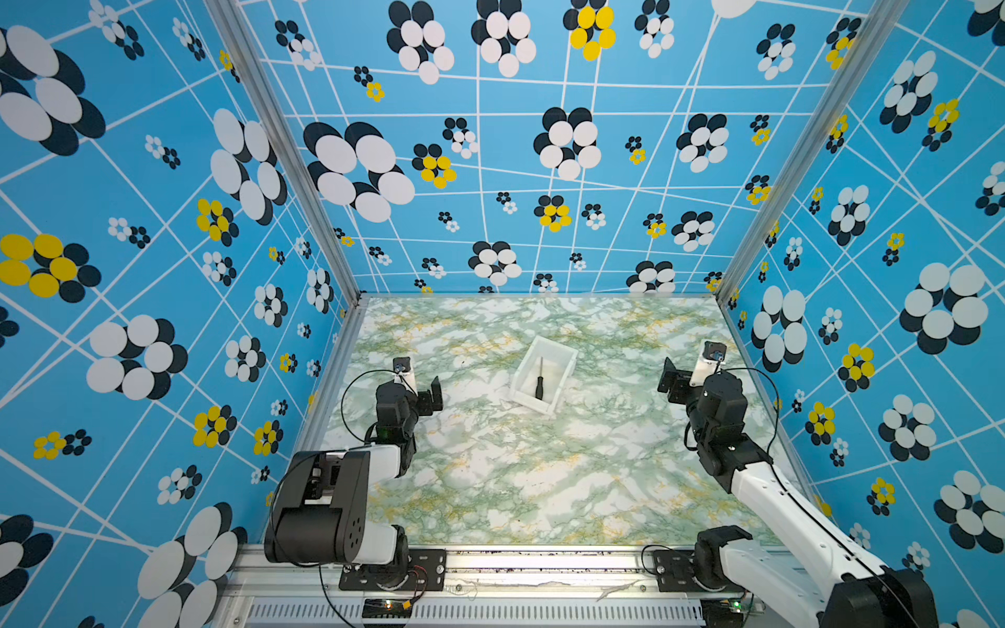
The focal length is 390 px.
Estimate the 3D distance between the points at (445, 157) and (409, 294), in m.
0.466
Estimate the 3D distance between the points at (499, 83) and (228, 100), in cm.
52.7
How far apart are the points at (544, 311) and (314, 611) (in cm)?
88.1
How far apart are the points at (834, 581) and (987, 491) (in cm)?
37.8
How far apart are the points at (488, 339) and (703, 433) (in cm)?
62.7
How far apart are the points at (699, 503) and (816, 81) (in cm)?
91.3
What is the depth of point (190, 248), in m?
0.651
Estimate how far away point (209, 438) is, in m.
0.697
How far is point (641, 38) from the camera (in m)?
0.749
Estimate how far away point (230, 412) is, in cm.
75.0
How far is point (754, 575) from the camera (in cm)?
57.2
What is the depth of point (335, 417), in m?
0.967
